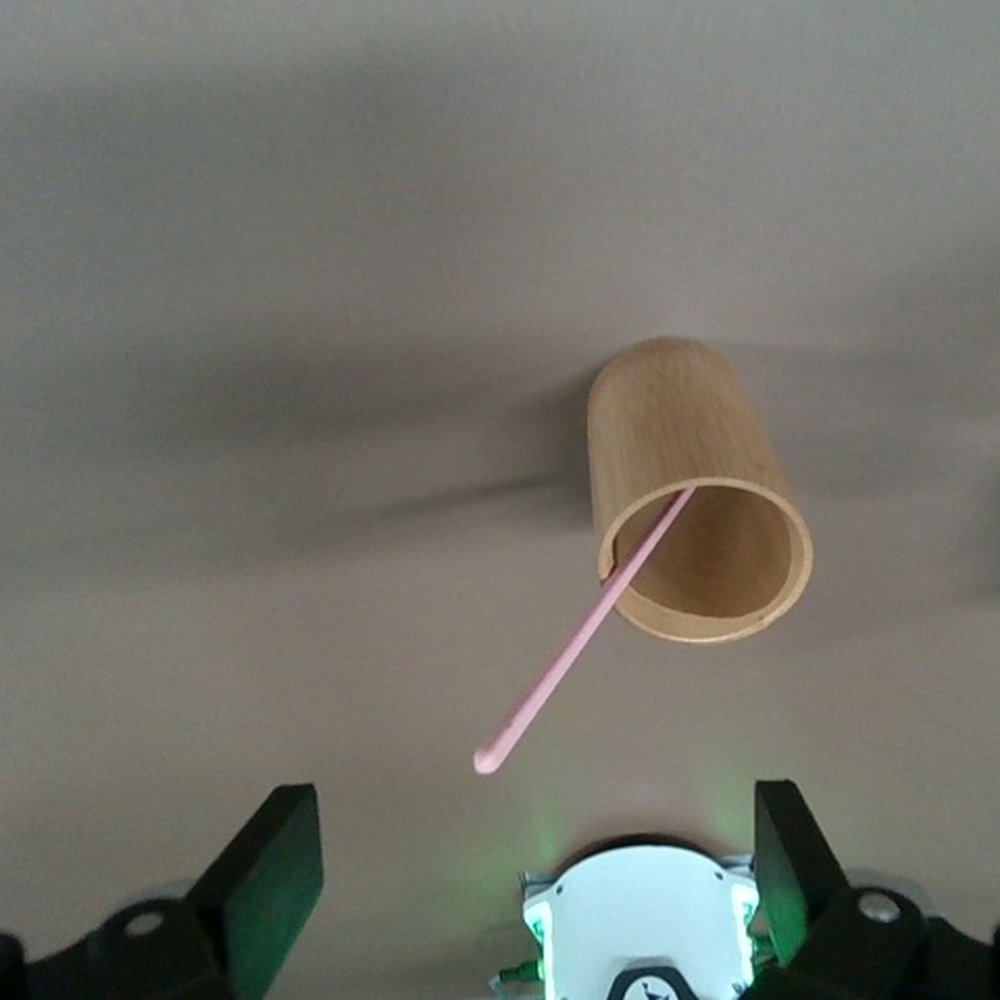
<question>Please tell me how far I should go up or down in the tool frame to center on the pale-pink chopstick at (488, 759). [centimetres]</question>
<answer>You'd move 2.6 cm down.</answer>
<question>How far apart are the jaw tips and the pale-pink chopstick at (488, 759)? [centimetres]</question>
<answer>I'd put it at 8.3 cm.</answer>
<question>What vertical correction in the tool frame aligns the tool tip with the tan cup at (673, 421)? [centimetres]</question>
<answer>The gripper should go 7.3 cm up.</answer>
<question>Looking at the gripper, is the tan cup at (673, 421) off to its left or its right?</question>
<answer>My answer: right.</answer>
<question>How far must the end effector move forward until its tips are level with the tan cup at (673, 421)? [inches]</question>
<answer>Approximately 6.3 in.</answer>
